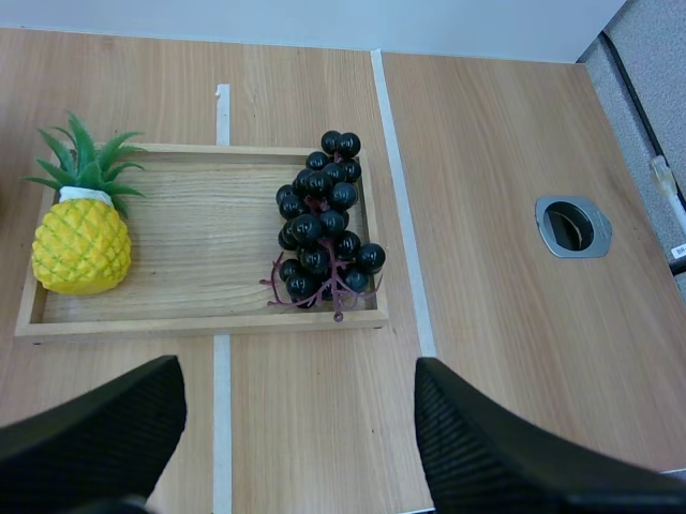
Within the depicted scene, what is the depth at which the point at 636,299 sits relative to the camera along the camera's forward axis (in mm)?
399

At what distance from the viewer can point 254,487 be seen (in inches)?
11.39

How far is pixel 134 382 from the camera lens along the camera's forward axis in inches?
3.58

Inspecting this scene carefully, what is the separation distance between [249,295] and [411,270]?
5.57 inches

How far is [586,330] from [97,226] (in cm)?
40.8

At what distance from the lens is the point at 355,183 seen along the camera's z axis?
38.2 cm

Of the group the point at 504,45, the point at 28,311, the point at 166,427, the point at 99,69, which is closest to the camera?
the point at 166,427

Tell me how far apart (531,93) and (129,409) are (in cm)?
52.2

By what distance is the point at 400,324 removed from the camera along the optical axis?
1.151ft

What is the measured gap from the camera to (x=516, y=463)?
6.3 cm

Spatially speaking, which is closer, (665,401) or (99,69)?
(665,401)

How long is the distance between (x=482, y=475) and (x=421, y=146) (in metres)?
0.389

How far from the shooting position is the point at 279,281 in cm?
33.9

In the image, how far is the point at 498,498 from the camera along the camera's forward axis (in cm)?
6.6

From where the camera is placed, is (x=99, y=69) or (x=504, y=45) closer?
(x=99, y=69)

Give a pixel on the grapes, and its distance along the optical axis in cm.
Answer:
(321, 240), 30.5 cm

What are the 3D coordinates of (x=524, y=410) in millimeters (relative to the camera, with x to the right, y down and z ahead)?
(147, 124, 341)

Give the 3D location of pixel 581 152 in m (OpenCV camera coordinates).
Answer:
(0.261, -0.119, 0.459)
